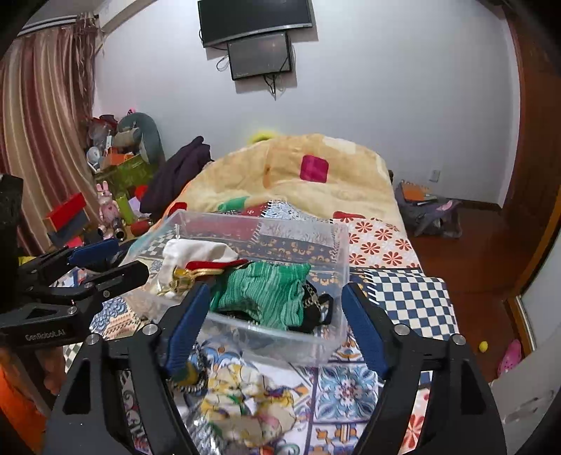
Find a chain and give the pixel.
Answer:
[315,304]

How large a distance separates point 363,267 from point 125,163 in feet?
5.518

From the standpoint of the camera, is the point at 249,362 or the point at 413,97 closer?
the point at 249,362

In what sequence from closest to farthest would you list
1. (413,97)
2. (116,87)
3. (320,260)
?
(320,260), (413,97), (116,87)

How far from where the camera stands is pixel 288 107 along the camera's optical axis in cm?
127.2

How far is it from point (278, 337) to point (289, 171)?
56.8 cm

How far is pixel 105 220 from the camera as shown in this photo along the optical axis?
36.68 inches

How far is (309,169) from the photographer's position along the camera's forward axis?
64.2 cm

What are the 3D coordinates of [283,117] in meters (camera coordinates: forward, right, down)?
(1.320, 0.064, -0.773)

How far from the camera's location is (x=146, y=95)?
1.314 m

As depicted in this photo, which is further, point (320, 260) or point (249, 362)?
point (320, 260)

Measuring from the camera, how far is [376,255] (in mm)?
392

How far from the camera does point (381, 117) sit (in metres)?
1.161

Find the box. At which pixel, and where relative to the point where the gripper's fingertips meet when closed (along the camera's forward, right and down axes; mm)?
(280, 336), offset (23, 4, 43)

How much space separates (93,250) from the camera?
159mm

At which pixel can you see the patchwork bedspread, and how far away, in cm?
(403,298), 24.5 cm

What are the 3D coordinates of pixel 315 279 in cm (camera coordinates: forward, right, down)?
(28.9, 5.7, 6.5)

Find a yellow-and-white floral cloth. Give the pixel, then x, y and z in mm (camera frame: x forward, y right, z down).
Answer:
(242, 395), at (160, -30, 154)

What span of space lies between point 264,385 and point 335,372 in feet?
0.235

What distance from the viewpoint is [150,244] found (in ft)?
0.860

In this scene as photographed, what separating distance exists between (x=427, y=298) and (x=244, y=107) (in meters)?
1.504
